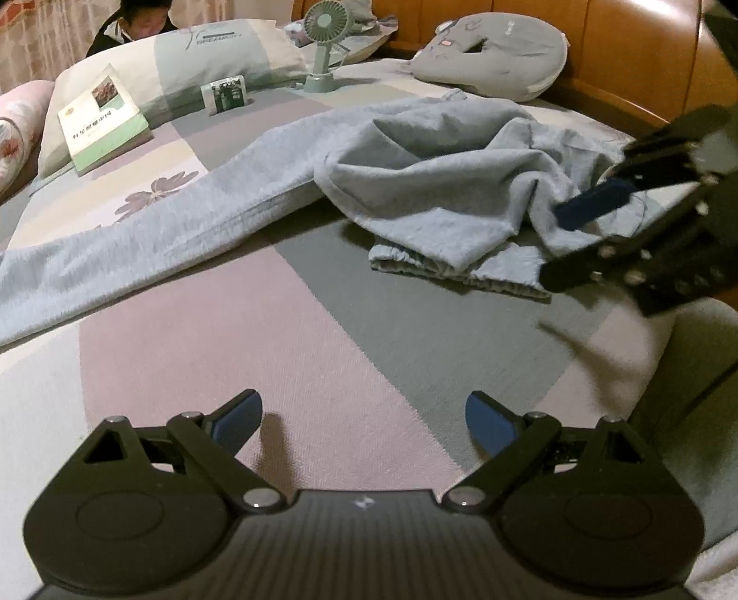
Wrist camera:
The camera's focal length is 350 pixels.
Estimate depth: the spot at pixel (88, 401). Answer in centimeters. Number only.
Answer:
15.9
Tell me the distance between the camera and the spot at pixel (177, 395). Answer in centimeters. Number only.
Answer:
16.7
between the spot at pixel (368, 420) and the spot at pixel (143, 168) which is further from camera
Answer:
spot at pixel (143, 168)
